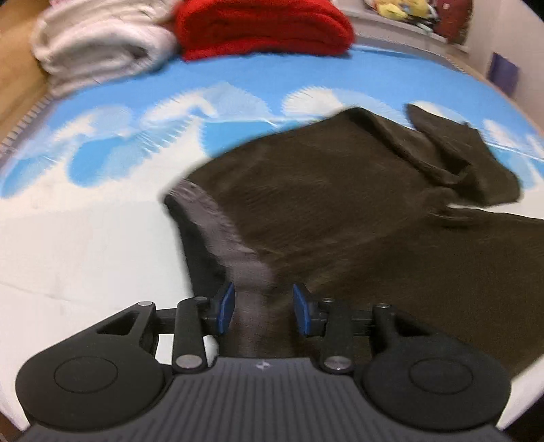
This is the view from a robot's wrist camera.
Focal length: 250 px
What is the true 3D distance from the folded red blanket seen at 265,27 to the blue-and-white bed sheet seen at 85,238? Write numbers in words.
Seventy-five centimetres.

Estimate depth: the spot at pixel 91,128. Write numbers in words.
Forty-six centimetres.

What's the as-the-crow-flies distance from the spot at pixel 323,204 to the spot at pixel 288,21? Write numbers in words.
Sixty-seven centimetres.

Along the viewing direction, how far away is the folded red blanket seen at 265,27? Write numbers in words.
Sixty-one centimetres.

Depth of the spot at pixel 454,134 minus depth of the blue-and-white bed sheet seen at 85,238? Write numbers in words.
Thirteen centimetres.

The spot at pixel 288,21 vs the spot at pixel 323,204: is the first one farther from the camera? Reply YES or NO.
YES.

